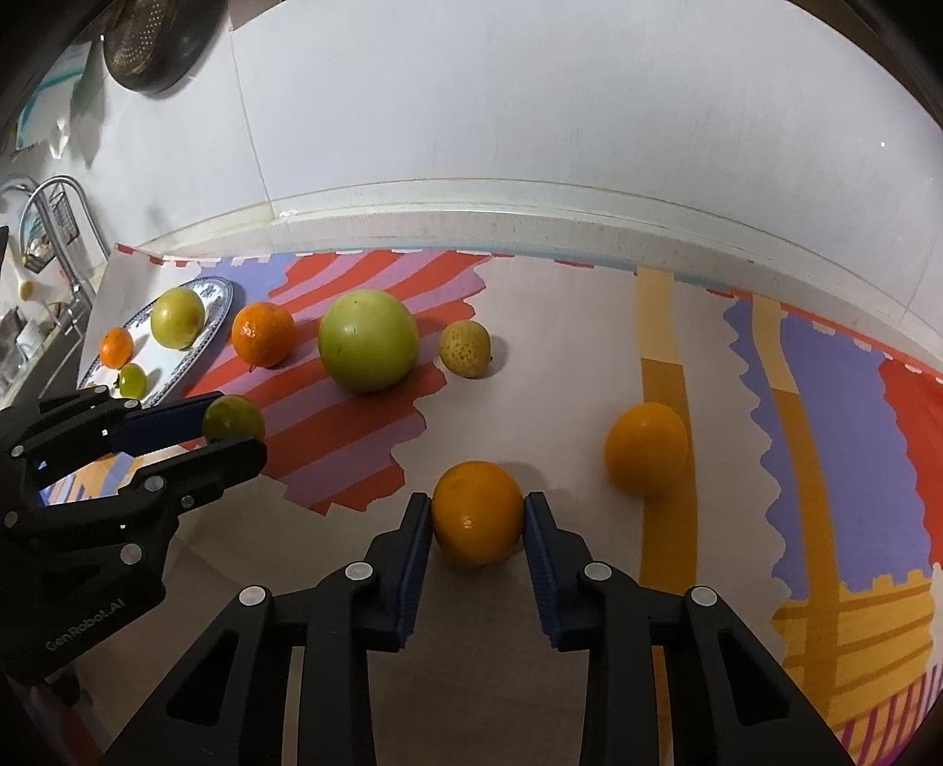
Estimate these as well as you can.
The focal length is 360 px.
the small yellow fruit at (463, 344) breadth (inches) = 1
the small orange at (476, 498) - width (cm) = 3
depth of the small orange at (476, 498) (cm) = 11
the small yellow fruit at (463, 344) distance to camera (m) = 0.16
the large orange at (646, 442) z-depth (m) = 0.12
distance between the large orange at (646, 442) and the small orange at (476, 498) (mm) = 63
